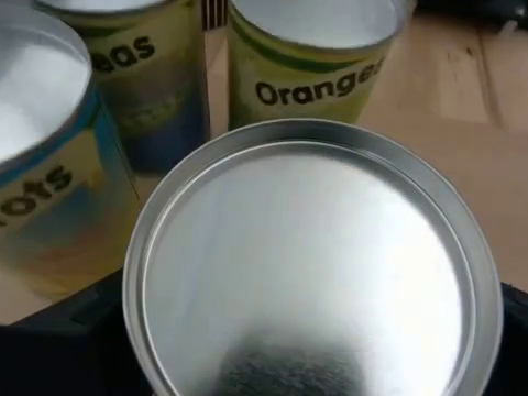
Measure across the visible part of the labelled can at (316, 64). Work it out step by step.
Actual span ≈ 5.8 cm
Endpoints: (229, 64), (382, 64)
Span in pixels = 382 − 229 = 153 px
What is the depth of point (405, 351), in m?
0.07
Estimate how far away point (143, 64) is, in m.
0.14
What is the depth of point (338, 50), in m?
0.12
